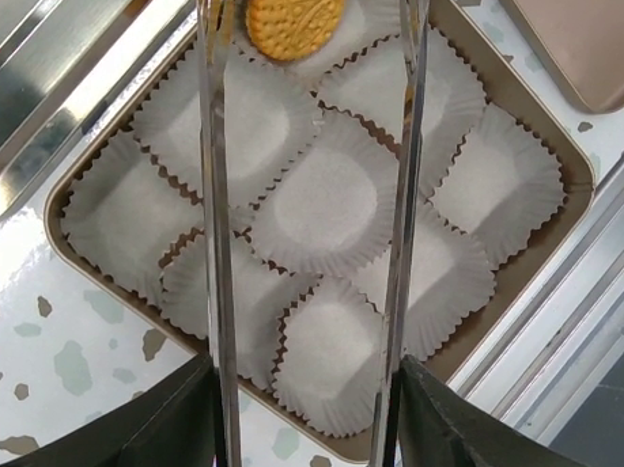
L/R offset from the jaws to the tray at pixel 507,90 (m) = right by 0.090
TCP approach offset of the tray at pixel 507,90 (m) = 0.149
